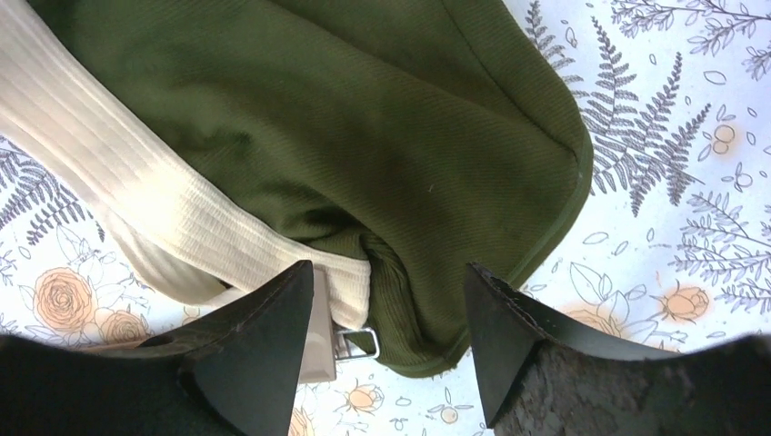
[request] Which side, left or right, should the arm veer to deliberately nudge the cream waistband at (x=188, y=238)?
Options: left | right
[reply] left
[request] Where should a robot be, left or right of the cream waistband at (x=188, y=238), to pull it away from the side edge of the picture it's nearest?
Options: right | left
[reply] right
